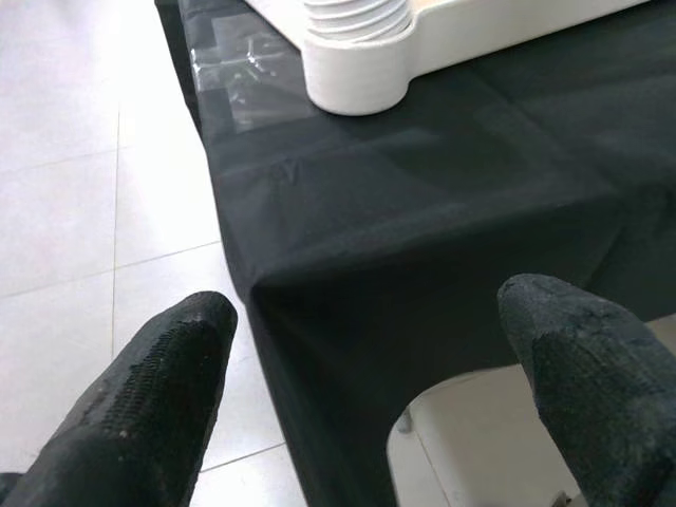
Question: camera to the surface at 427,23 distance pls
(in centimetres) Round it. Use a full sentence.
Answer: From where the picture was taken, the surface at 427,23 is about 23 cm away.

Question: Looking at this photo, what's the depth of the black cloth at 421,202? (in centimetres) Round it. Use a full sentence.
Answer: The camera is separated from the black cloth at 421,202 by 20 cm.

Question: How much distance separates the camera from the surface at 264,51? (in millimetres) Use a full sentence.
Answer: In this image, the depth of the surface at 264,51 is roughly 301 mm.

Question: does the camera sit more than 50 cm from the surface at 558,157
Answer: no

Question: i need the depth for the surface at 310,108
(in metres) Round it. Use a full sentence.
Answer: Relative to the camera, the surface at 310,108 sits at a depth of 0.25 m.

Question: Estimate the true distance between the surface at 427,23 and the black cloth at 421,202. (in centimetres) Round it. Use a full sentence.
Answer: The segment joining the surface at 427,23 and the black cloth at 421,202 has a length of 11 cm.

